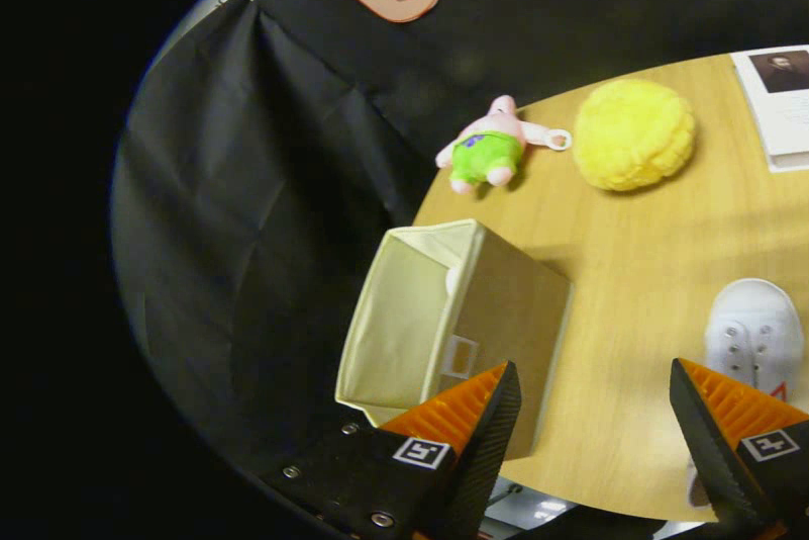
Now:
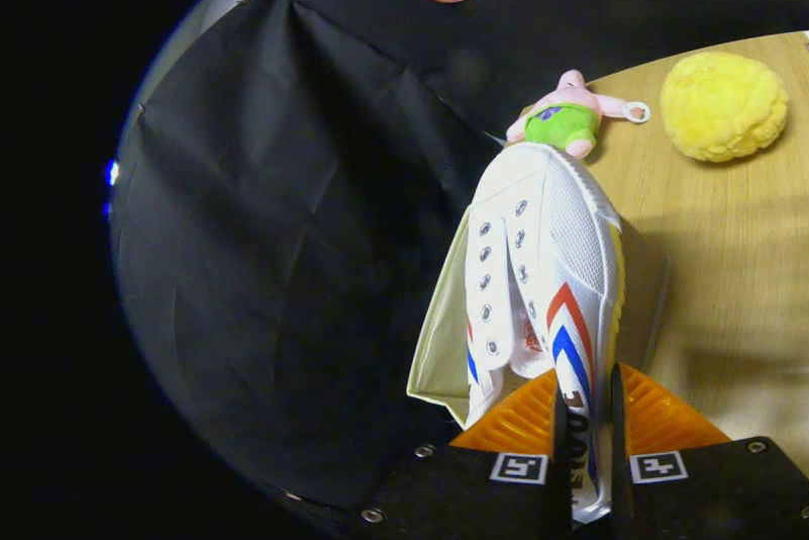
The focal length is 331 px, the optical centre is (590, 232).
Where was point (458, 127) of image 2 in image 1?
[400, 147]
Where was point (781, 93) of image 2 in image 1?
[685, 121]
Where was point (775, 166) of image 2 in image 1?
[680, 193]
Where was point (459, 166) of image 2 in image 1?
[400, 186]
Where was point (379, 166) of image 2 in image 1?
[324, 183]
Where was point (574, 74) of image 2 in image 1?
[505, 99]
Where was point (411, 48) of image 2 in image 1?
[361, 66]
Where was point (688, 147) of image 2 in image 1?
[591, 177]
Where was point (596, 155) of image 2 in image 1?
[517, 182]
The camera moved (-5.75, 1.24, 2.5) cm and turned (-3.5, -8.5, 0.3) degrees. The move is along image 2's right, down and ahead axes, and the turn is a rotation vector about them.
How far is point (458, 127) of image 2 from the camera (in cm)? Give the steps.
Match in image 1: (400, 147)
Lens distortion: too large to triangulate
Estimated depth ≈ 104.8 cm
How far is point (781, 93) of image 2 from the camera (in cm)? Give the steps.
Match in image 1: (685, 121)
Lens distortion: too large to triangulate
Estimated depth ≈ 30.7 cm
